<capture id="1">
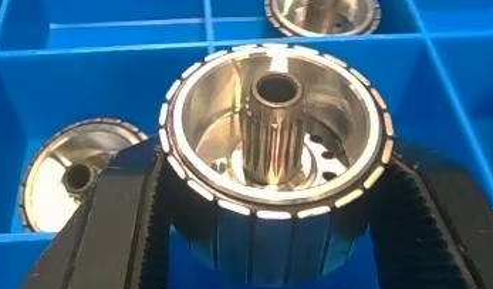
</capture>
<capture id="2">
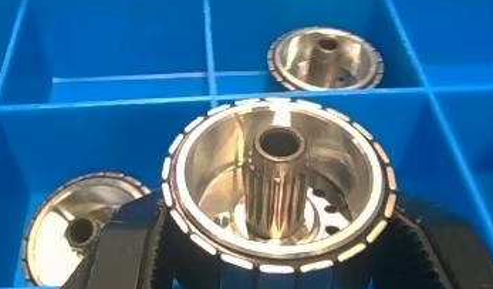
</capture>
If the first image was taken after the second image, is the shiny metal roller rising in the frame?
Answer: Yes.
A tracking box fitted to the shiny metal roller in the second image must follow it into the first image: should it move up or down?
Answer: Up.
